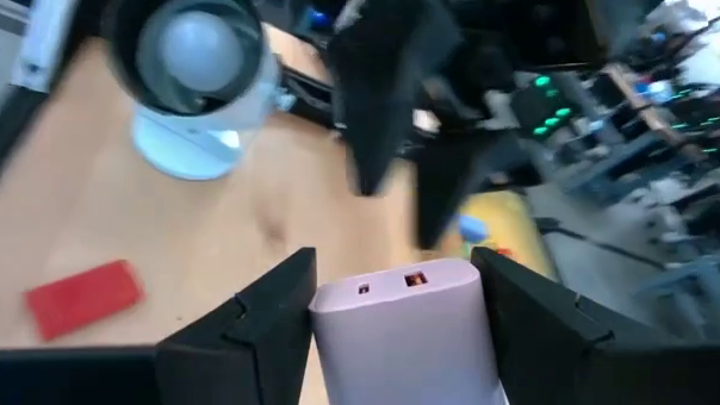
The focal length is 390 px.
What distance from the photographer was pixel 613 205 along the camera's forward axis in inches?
143.50

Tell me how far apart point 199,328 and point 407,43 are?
13.2 centimetres

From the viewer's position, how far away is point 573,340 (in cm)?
6.3

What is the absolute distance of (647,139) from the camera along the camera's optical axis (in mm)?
2835

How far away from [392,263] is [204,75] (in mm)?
301

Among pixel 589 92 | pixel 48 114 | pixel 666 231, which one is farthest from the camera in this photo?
pixel 666 231

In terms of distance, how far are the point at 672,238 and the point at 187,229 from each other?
14.997 feet

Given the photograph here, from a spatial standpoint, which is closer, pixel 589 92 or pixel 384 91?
pixel 384 91

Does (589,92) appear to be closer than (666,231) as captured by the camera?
Yes

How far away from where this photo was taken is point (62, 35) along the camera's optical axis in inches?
14.08

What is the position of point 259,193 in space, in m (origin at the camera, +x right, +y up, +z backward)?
(-0.110, 0.010, -0.425)

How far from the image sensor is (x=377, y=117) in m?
0.155

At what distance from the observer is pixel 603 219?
3.364 m

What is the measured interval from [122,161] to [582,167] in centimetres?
373.4

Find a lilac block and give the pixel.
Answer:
(409, 309)

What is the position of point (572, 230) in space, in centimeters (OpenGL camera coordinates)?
(160.3, -21.0, -289.8)

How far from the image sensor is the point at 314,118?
541mm

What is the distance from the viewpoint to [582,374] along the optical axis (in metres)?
0.061
